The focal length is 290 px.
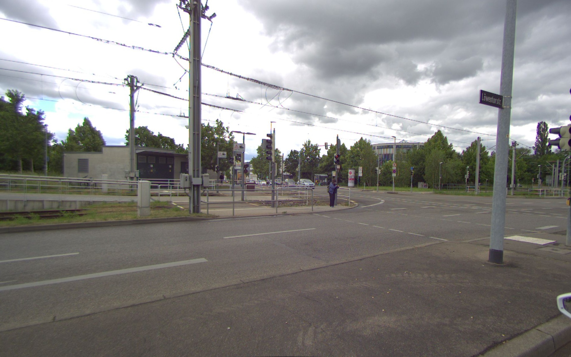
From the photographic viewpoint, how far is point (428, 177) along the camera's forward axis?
183ft

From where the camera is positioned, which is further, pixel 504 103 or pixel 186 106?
pixel 186 106

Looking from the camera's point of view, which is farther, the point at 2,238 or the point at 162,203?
the point at 162,203

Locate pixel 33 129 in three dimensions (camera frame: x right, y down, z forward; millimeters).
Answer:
(-21895, -4241, 25257)

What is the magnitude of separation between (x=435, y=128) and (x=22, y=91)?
2781 inches

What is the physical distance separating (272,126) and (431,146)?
162 ft

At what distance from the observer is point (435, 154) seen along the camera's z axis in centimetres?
5531

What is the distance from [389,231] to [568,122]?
4.85 metres

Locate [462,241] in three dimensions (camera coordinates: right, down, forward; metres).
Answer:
(4.08, 1.36, 6.83)

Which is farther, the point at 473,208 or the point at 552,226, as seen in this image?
the point at 473,208

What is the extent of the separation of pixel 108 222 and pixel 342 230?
22.7 ft

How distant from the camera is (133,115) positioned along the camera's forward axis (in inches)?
871

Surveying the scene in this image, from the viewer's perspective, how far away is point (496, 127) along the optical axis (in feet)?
16.1

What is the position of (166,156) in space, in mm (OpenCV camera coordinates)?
(-12797, -2495, 30858)

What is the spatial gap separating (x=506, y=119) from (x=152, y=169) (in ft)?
97.1

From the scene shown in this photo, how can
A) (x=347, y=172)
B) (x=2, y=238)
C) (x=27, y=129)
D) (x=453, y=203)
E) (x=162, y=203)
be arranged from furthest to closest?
(x=347, y=172) > (x=27, y=129) > (x=453, y=203) > (x=162, y=203) > (x=2, y=238)

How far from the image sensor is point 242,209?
12579 mm

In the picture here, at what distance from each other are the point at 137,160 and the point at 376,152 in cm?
6128

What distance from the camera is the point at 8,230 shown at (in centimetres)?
743

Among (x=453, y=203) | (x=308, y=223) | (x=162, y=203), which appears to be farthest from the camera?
(x=453, y=203)

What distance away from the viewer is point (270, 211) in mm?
11980

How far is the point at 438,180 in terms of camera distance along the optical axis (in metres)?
55.8

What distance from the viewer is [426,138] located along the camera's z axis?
67.5 meters
